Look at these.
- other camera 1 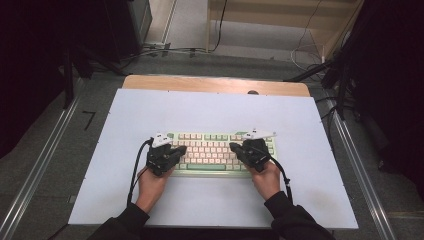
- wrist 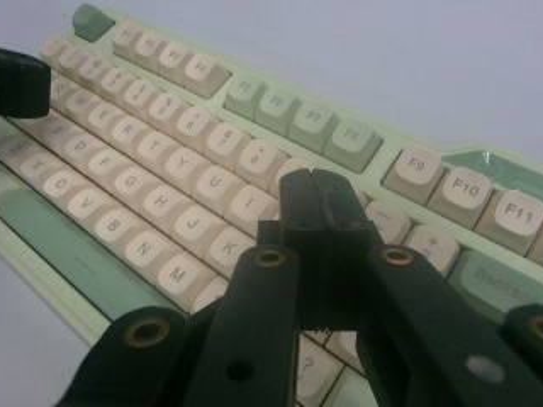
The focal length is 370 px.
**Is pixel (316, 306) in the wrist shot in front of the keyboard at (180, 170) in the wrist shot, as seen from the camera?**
yes

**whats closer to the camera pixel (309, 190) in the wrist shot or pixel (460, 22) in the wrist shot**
pixel (309, 190) in the wrist shot

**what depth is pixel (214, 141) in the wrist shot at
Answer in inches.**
approximately 6.3 inches

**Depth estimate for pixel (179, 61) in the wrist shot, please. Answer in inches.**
approximately 7.3 inches

